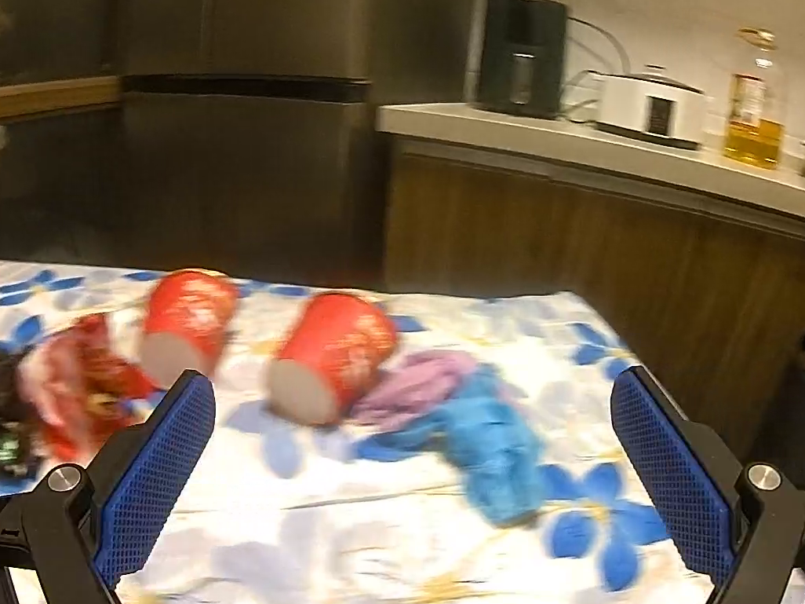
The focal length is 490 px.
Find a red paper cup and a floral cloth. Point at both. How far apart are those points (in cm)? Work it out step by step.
Red paper cup: at (343, 338), depth ≈ 30.3 cm
Floral cloth: at (321, 596), depth ≈ 17.6 cm
Difference in the image plane ≈ 10.1 cm
Depth difference = 30.3 - 17.6 = 12.7 cm
Total distance = √(difference in the image plane² + depth difference²) = √(10.1² + 12.7²) = 16.2 cm
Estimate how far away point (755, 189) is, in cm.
68.6
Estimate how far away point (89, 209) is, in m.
1.153
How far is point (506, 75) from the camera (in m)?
1.075
